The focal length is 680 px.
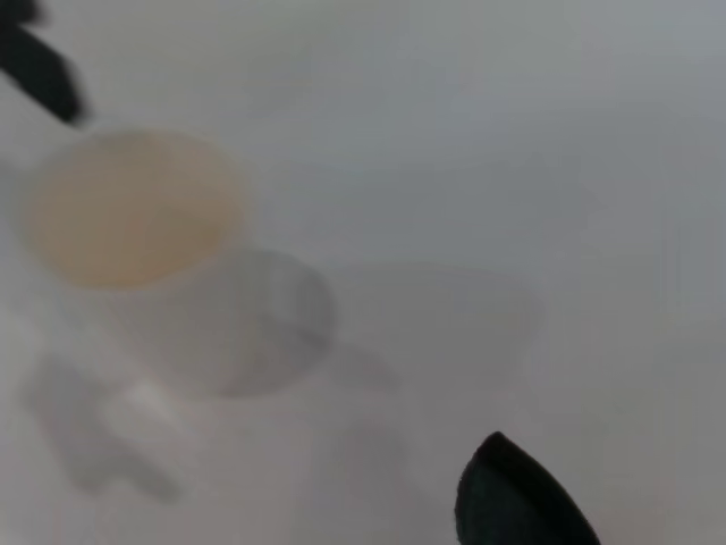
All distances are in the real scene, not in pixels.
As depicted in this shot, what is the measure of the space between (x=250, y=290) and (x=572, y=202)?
0.16 meters

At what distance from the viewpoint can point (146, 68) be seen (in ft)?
1.37

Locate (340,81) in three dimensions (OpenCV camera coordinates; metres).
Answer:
(-0.018, -0.114, 0.406)

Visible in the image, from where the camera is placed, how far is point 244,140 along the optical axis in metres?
0.38

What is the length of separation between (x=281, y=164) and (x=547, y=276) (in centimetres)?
15.0

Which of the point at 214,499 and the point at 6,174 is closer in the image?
the point at 214,499

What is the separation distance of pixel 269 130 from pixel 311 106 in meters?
0.03

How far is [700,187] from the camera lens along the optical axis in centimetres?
34.5

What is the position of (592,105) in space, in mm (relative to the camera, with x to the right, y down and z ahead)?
(124, -95, 387)

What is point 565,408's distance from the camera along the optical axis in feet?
0.90

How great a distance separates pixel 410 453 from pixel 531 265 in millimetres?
109

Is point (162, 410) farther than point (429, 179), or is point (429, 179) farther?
point (429, 179)

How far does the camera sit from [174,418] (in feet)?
0.91

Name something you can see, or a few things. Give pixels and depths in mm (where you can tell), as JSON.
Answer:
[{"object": "rag", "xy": [516, 500]}, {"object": "cup", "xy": [131, 209], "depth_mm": 345}]

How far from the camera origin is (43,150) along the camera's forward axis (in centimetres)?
37.5

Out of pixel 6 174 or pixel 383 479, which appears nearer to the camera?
pixel 383 479

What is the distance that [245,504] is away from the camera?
25.4 centimetres

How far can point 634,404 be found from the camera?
0.27 meters
